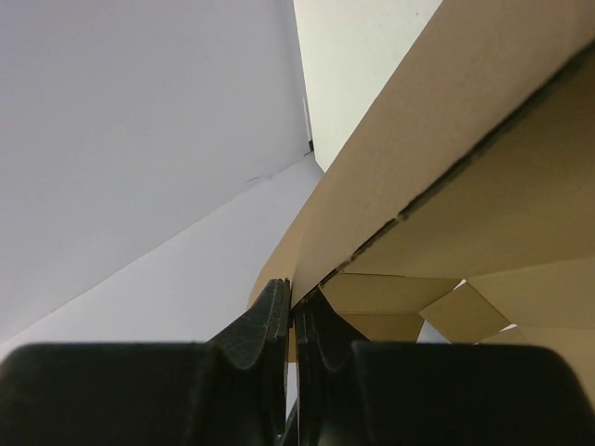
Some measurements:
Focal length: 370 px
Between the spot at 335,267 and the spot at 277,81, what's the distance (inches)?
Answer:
roughly 26.1 in
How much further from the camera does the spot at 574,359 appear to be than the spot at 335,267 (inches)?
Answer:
roughly 7.1 in
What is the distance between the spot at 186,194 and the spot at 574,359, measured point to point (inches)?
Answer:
roughly 28.8 in
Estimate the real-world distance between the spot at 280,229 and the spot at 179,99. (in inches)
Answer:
roughly 16.4 in
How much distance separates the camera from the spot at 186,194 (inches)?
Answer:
roughly 32.3 in
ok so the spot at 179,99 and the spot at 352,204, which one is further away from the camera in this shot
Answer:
the spot at 179,99
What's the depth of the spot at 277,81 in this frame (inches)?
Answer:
roughly 27.4 in
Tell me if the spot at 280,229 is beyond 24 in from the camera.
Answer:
yes
